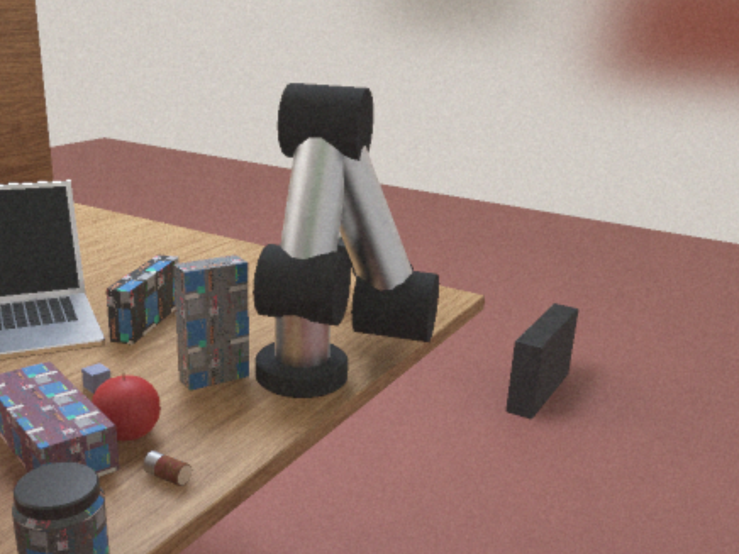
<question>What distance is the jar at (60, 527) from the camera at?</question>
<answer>About 690 mm.</answer>
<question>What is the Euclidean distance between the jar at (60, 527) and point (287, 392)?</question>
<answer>About 439 mm.</answer>
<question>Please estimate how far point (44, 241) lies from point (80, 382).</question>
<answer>About 370 mm.</answer>
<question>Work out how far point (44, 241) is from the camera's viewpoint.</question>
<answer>About 1373 mm.</answer>
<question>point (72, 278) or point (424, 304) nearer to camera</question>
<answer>Point (424, 304).</answer>
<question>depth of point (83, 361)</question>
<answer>About 1170 mm.</answer>
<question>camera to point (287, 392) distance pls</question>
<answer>About 1094 mm.</answer>
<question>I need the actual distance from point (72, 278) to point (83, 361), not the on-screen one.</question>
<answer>About 269 mm.</answer>
